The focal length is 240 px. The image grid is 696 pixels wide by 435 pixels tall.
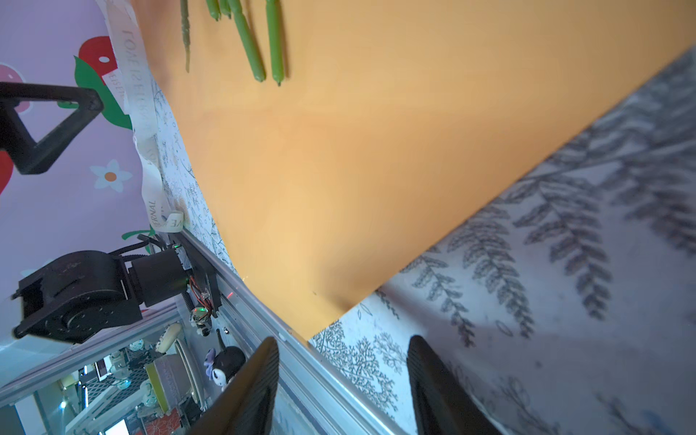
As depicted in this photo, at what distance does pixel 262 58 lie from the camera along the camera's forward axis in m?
0.126

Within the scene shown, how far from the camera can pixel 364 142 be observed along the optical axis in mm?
92

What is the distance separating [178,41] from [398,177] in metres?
0.229

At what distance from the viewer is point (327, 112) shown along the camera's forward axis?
0.334 ft

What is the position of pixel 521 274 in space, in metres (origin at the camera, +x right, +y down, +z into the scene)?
(0.049, 0.016, 0.068)

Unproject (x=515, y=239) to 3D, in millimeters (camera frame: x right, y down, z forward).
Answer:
(47, 7, 66)

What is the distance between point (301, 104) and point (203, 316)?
29.2 cm

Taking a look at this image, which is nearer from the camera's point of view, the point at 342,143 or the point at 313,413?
the point at 342,143

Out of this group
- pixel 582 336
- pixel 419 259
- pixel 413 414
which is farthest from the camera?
pixel 413 414

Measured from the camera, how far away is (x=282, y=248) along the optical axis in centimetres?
15.9

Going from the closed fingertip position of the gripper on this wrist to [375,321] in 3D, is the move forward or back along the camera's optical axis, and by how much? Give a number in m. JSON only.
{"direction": "forward", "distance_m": 0.018}

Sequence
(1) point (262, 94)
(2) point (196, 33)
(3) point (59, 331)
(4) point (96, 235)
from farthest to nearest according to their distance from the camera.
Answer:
1. (4) point (96, 235)
2. (3) point (59, 331)
3. (2) point (196, 33)
4. (1) point (262, 94)

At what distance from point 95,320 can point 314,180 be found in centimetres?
29.2

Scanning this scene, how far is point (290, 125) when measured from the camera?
0.122m

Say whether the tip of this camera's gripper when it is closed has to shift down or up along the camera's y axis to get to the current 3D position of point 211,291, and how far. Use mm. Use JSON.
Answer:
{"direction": "down", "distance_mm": 39}

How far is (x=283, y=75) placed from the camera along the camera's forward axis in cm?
11.6

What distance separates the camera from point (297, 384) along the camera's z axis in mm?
194

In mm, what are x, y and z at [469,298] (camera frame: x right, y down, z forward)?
(41, 26, 79)

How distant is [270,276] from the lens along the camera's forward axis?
0.185m

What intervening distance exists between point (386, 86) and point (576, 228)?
0.207 feet

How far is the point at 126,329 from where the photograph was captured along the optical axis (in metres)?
0.518

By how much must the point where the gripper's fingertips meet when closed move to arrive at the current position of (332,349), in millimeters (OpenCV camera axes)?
(-5, 26, 51)

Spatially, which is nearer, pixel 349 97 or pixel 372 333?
pixel 349 97

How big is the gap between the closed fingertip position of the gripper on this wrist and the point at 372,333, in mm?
27

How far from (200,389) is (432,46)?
0.730 metres

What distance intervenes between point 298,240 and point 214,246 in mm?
181
